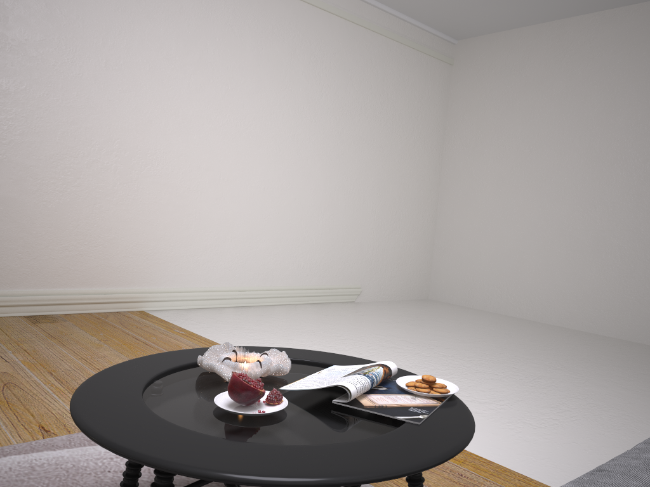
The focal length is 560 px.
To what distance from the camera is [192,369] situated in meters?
1.54

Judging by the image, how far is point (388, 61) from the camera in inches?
243

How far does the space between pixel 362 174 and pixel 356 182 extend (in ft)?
0.40

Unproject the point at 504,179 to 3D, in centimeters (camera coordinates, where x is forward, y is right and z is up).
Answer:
(636, 177, 73)

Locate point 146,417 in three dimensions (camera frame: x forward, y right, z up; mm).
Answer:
(1142, -407, -353)

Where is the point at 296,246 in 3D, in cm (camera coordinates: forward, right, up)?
(556, -50, -3)

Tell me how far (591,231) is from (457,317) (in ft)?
5.21

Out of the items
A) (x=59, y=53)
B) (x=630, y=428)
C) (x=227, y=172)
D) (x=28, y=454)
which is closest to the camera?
(x=28, y=454)

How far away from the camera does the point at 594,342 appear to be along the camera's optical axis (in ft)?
16.6

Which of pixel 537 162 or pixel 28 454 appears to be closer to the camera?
pixel 28 454

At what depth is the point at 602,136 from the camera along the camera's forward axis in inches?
220

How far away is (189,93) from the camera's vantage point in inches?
183

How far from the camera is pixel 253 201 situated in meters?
5.16

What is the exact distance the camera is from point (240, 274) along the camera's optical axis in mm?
5143

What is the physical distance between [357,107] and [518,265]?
8.07 feet

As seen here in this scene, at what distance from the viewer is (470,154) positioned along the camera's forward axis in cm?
670

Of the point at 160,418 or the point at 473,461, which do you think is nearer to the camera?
the point at 160,418

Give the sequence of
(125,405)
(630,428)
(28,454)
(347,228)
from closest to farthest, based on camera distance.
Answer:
(125,405) < (28,454) < (630,428) < (347,228)

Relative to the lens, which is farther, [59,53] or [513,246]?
[513,246]

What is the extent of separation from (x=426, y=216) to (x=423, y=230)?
18 cm

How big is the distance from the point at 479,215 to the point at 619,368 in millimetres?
2816

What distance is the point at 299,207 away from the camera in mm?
5539

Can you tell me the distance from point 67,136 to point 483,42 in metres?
4.73
